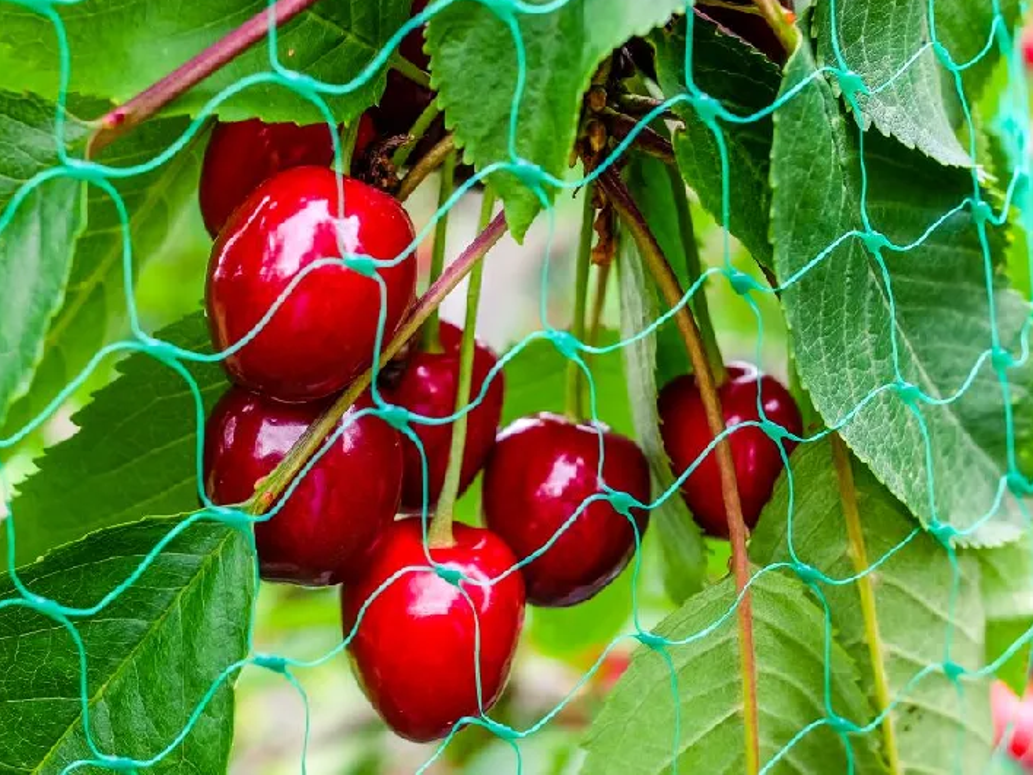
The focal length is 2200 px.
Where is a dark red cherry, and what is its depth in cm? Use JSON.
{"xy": [320, 294], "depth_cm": 22.5}
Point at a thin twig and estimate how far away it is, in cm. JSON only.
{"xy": [717, 428], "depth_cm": 25.5}
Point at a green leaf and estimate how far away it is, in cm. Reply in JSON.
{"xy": [903, 315], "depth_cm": 26.4}
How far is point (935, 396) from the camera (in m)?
0.268
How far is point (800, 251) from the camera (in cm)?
24.2
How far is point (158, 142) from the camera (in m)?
0.259
